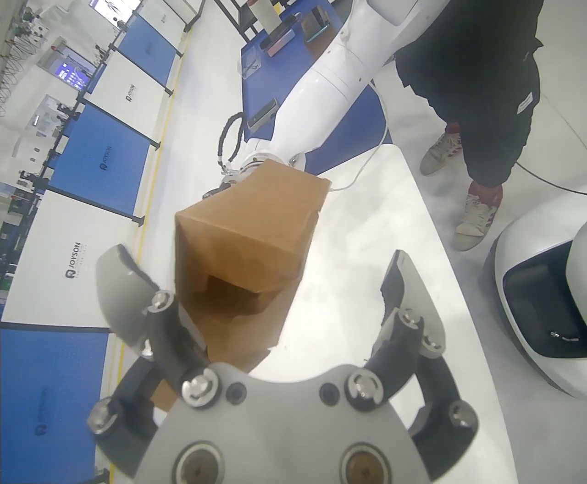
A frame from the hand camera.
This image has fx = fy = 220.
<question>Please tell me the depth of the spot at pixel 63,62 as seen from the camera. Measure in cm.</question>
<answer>346.5 cm</answer>
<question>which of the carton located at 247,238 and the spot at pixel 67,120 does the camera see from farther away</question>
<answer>the spot at pixel 67,120</answer>
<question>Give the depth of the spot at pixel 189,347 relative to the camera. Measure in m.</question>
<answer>0.072 m</answer>
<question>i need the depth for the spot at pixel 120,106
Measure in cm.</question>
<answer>318.7 cm</answer>
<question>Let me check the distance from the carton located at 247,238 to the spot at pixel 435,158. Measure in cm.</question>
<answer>131.2 cm</answer>
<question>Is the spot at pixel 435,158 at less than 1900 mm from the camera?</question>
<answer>yep</answer>
